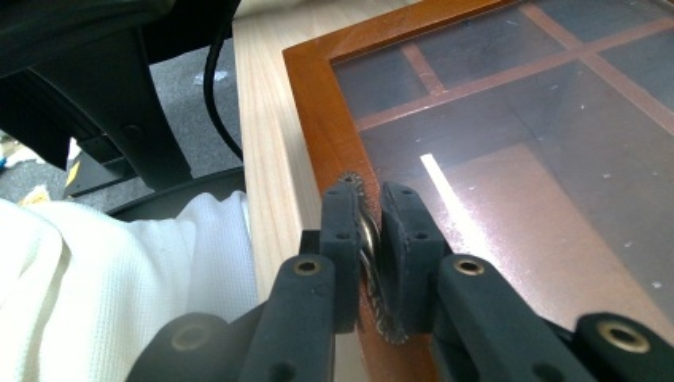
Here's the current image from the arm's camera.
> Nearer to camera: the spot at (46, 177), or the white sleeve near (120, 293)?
The white sleeve near (120, 293)
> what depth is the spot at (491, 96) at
17.2 centimeters
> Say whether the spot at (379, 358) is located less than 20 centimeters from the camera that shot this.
Yes
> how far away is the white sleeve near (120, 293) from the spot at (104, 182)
132.4 centimeters
